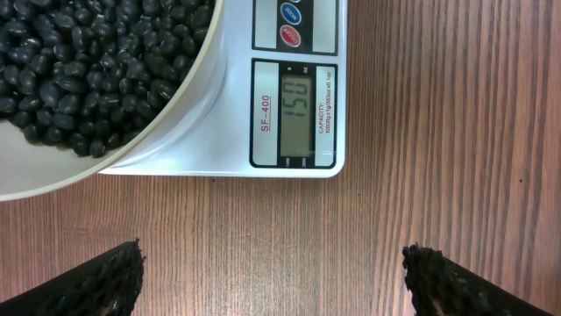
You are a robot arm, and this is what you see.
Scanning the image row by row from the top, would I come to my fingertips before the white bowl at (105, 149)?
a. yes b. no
b.

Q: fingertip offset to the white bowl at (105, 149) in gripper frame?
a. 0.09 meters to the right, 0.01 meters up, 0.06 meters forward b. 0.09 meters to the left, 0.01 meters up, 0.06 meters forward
b.

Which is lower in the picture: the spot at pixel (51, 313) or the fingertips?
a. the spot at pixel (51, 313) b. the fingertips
a.

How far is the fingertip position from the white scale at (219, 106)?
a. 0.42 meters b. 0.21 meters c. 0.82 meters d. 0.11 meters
d.

